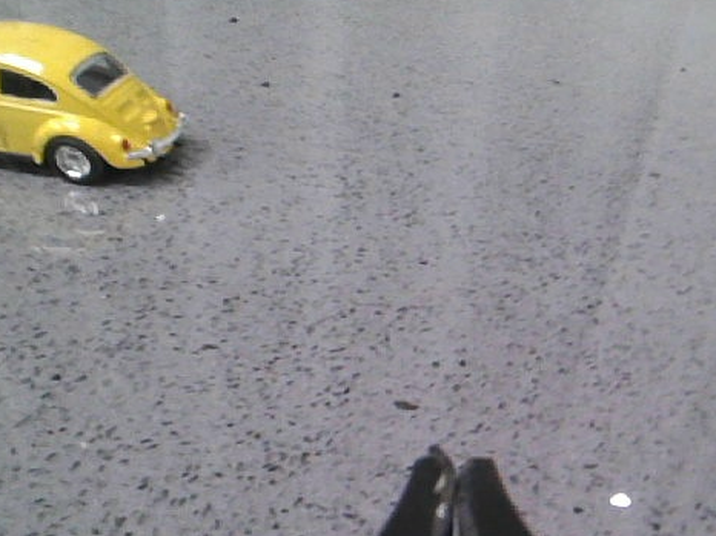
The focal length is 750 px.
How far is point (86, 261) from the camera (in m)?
0.224
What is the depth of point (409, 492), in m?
0.100
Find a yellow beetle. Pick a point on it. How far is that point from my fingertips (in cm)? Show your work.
Where the fingertips would meet: pixel (458, 509), depth ~ 11.7 cm
Yellow beetle: pixel (43, 94), depth ~ 24.5 cm
Forward = object depth - fingertip depth = 24.5 - 11.7 = 12.8 cm
Right of the fingertips ~ -13.3 cm
Down from the fingertips ~ -10.0 cm
Straight-line distance = sqrt(forward**2 + right**2 + down**2) = sqrt(12.8**2 + (-13.3)**2 + (-10.0)**2) = 21.0 cm
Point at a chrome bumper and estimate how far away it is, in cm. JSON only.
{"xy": [157, 148], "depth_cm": 26.0}
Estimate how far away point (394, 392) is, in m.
0.194
